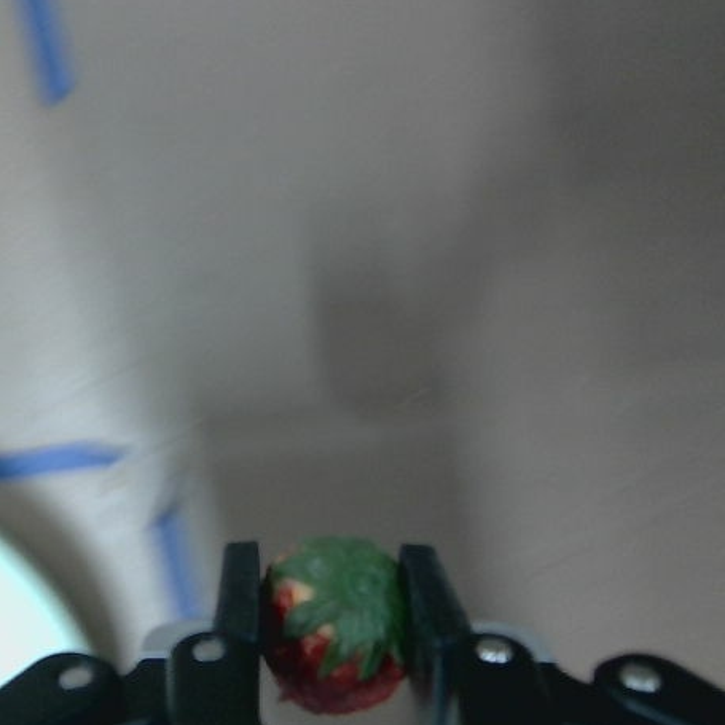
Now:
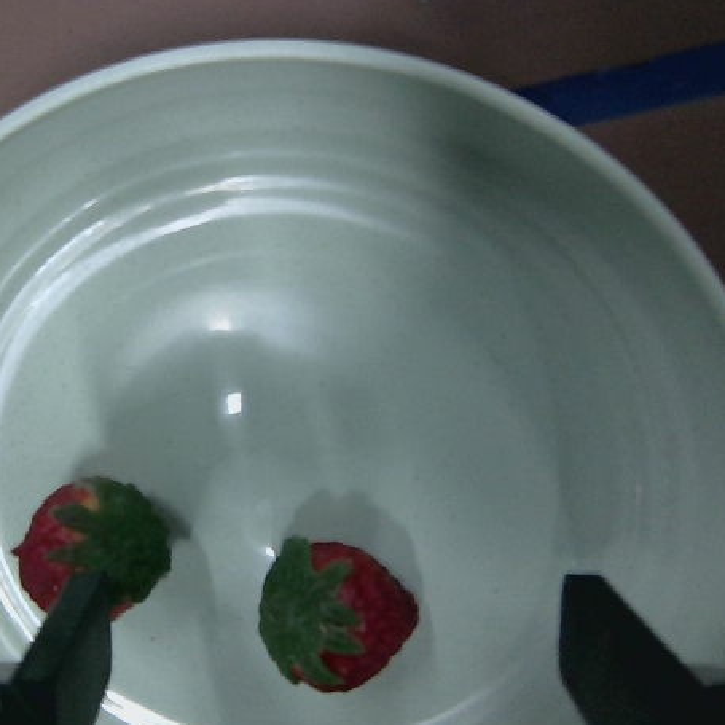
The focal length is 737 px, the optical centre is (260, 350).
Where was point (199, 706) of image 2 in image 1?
out of view
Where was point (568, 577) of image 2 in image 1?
on the gripper
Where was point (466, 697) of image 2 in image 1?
out of view
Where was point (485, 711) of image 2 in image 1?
out of view
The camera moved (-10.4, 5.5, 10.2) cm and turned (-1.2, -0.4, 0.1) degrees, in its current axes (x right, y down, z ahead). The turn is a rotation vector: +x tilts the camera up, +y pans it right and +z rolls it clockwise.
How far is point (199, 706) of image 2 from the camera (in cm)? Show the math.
Match in image 1: out of view, so can't triangulate
Estimated depth ≈ 19.0 cm
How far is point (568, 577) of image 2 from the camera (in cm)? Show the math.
Match in image 1: it moves with the camera, so can't triangulate
Estimated depth ≈ 14.3 cm
